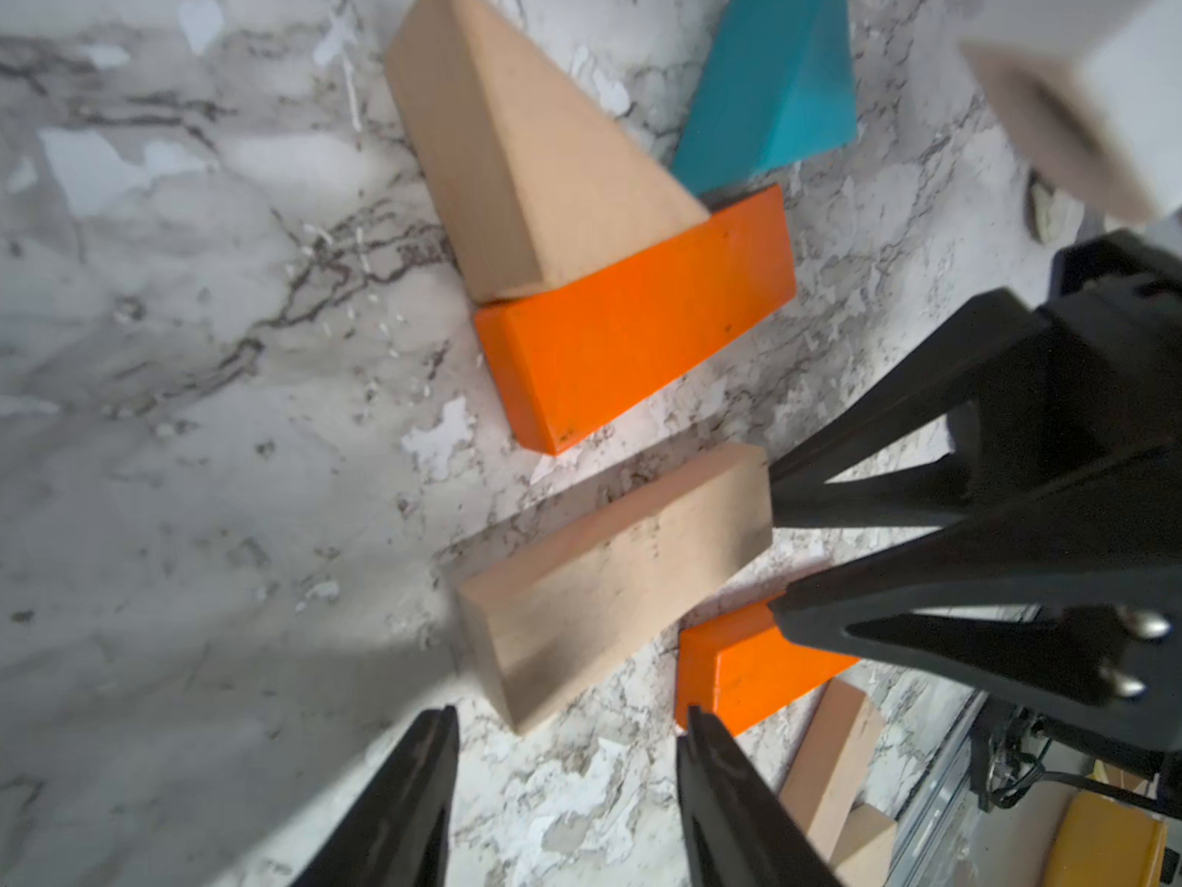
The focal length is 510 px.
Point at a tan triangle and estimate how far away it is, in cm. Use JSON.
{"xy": [553, 197], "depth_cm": 7.7}
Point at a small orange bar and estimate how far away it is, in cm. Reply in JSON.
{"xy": [583, 347], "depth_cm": 10.1}
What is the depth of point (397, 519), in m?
0.098
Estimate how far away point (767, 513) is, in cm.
13.6
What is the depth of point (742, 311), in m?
0.126
